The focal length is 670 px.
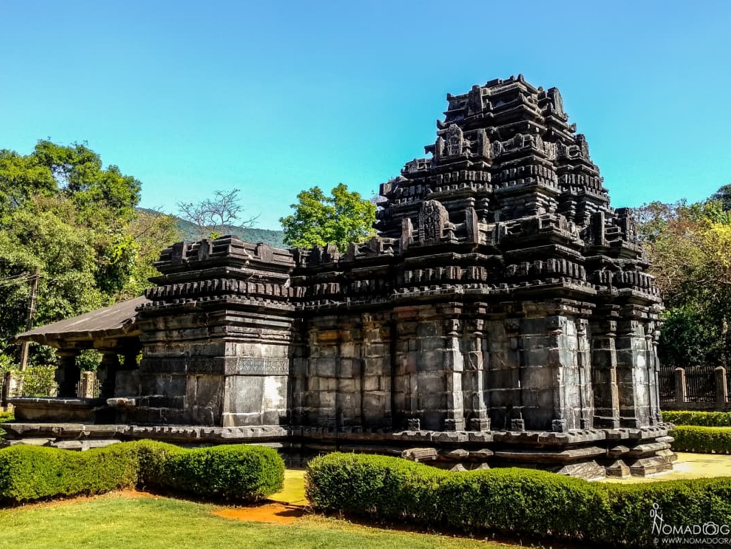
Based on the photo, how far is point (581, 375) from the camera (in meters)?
11.7

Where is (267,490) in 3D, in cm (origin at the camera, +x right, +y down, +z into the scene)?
(-149, 326, 1017)

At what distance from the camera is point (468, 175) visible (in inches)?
592

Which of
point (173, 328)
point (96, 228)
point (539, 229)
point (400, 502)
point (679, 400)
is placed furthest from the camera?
point (96, 228)

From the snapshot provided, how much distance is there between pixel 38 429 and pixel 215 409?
4349 mm

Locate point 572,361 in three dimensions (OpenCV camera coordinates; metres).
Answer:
(3.52, 1.48, 11.42)

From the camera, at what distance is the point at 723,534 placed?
21.7 ft

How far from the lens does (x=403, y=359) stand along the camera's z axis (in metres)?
12.4

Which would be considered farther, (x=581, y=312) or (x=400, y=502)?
(x=581, y=312)

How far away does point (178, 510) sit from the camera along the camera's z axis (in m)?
9.83

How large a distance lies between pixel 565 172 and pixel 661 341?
21540 mm

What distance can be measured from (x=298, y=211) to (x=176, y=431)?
26.6 metres

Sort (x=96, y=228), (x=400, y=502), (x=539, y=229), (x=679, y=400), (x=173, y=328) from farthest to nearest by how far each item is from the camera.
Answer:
(x=96, y=228) > (x=679, y=400) > (x=173, y=328) > (x=539, y=229) > (x=400, y=502)

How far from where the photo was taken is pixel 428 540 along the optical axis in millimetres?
7926

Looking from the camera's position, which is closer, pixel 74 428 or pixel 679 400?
pixel 74 428

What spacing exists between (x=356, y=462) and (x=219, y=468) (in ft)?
7.92

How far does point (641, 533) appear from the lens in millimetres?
7134

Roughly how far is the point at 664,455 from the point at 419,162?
879 cm

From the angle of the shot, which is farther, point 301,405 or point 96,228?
point 96,228

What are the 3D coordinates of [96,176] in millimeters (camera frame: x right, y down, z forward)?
(-17203, -6234, 42930)

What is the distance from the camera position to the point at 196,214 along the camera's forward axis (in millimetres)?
51713

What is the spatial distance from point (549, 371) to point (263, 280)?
233 inches

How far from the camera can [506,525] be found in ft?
26.3
